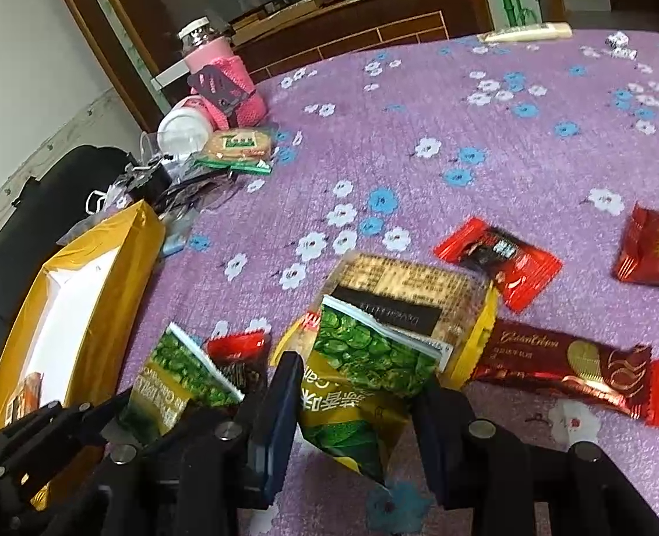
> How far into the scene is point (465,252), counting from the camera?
182 millimetres
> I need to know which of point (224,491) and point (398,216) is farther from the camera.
point (398,216)
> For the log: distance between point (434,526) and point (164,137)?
532 millimetres
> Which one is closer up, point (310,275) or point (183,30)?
point (310,275)
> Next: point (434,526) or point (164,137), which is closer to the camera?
point (434,526)
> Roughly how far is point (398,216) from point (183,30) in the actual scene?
436 millimetres
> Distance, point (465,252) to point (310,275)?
98 millimetres
